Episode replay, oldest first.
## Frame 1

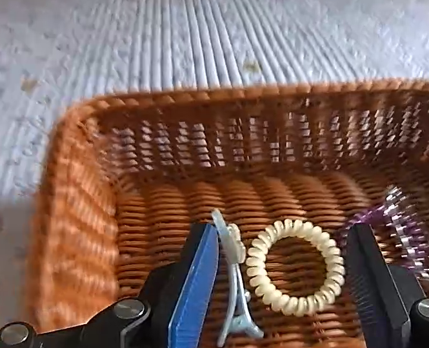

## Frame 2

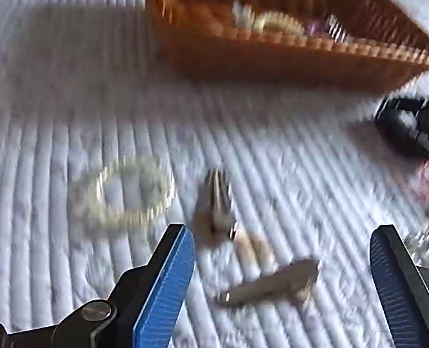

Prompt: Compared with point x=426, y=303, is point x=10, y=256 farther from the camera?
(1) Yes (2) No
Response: 1

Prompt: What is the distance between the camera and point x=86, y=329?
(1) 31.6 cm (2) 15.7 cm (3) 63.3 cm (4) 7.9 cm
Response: 4

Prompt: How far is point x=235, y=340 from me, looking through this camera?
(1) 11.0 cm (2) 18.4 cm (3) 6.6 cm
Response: 2

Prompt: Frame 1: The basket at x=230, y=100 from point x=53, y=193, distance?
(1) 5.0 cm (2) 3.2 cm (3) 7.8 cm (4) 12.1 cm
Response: 4

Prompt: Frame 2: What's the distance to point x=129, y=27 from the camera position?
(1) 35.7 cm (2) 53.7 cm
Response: 1

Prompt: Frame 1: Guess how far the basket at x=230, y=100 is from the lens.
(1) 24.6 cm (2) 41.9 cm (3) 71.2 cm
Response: 1

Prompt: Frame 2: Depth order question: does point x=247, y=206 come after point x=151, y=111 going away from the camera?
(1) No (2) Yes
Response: 1

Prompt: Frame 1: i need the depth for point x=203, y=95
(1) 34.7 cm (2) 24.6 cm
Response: 2

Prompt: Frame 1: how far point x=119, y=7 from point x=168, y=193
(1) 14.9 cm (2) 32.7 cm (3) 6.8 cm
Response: 2

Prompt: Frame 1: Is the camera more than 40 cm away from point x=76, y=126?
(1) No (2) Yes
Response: 1

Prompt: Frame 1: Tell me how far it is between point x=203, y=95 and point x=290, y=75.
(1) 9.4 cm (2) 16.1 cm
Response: 2

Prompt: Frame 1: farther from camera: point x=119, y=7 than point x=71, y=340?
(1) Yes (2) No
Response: 1

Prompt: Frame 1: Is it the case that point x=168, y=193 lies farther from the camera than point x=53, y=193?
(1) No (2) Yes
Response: 2

